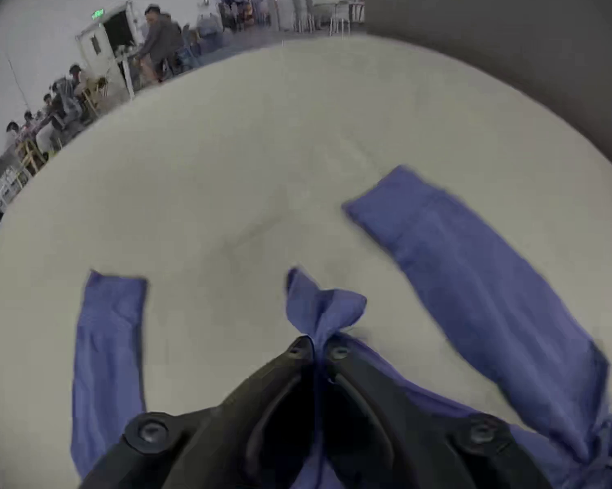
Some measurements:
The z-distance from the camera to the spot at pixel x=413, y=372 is twelve centimetres.
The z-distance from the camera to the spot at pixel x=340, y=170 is twenty-two centimetres.
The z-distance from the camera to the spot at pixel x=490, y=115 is twenty-eight centimetres.
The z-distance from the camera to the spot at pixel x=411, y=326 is fourteen centimetres.
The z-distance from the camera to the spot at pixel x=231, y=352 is fourteen centimetres.
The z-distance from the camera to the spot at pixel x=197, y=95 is forty-three centimetres.
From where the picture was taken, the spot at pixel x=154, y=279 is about seventeen centimetres away.
